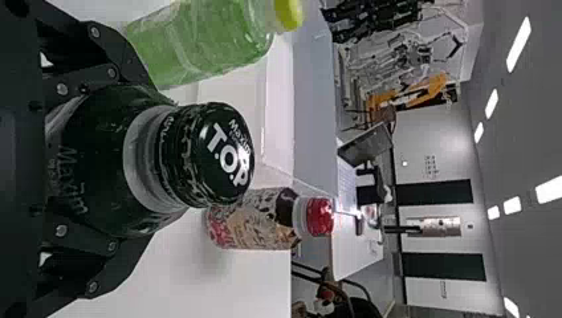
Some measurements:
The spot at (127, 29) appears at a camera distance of 0.229 metres.
